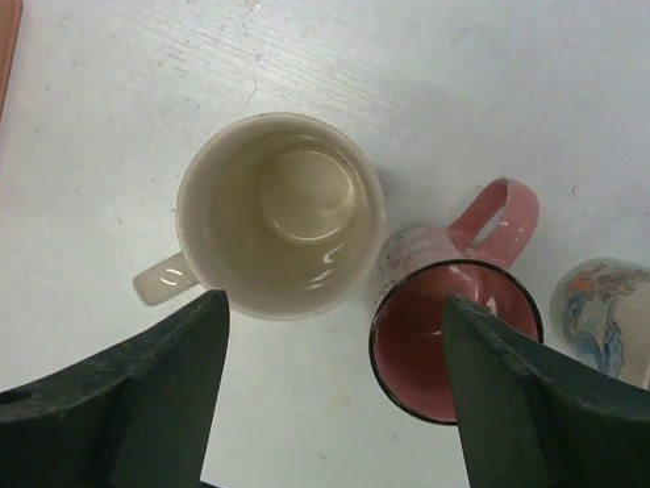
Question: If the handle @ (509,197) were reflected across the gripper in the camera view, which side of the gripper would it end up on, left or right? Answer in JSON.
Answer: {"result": "left"}

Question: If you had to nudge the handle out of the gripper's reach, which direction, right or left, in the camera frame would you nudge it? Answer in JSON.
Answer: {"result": "right"}

